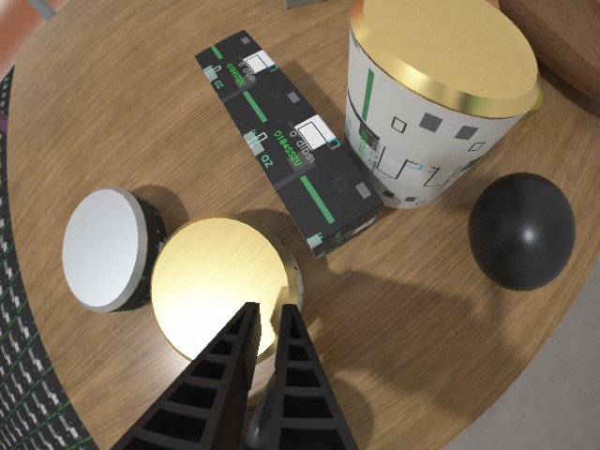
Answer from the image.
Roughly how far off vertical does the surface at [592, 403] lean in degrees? 0
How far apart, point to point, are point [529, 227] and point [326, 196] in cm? 9.6
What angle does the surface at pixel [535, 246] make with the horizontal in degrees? 36
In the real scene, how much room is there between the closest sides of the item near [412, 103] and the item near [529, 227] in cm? 1.6
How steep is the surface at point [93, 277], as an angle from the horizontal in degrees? 0
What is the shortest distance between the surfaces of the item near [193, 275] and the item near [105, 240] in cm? 0.7
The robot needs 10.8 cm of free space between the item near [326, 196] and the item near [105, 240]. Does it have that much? no
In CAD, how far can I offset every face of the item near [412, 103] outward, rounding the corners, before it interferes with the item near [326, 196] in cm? 0.8
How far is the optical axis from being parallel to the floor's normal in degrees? 14
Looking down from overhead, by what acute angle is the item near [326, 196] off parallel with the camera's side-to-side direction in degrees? 59
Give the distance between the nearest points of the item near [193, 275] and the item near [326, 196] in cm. 1.1
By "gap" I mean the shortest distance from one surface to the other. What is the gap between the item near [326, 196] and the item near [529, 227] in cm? 5.5
